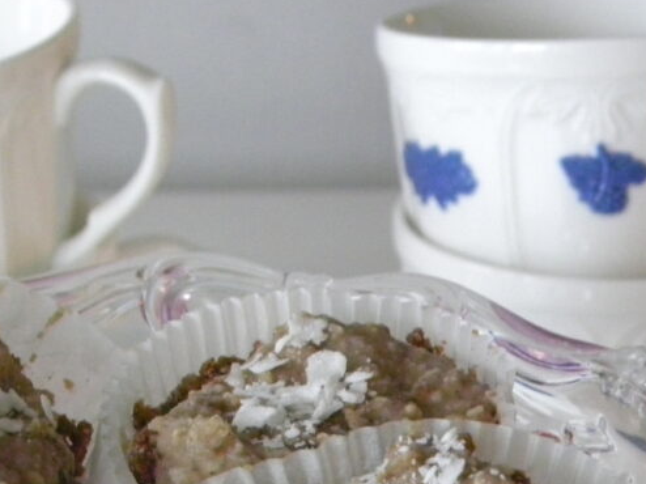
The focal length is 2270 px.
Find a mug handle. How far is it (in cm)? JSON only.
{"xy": [152, 152], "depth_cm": 51.1}
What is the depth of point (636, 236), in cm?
47.2
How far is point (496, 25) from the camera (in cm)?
52.2
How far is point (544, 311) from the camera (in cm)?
47.6
